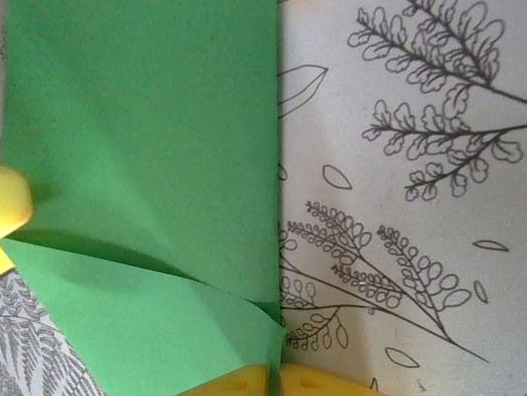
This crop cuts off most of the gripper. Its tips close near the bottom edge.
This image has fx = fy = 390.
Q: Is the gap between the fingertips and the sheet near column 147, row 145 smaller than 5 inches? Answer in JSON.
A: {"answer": true}
